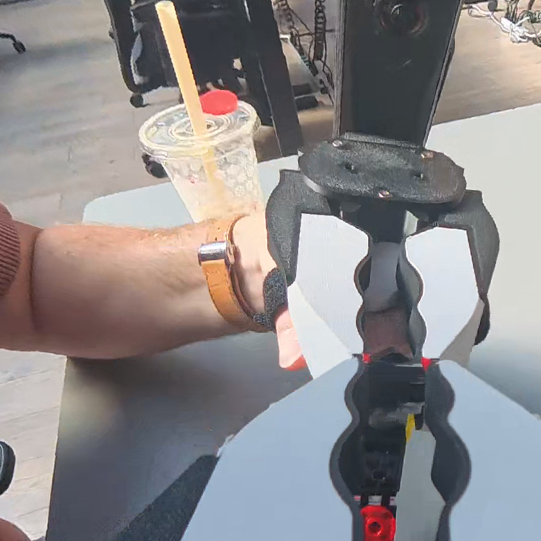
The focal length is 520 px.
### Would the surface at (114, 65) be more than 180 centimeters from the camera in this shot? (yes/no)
yes

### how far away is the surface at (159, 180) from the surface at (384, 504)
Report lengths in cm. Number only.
255.1

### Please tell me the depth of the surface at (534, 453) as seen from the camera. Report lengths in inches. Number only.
3.2

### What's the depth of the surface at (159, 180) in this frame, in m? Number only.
2.615

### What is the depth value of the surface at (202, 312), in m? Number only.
0.375

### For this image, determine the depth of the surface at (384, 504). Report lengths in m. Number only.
0.137

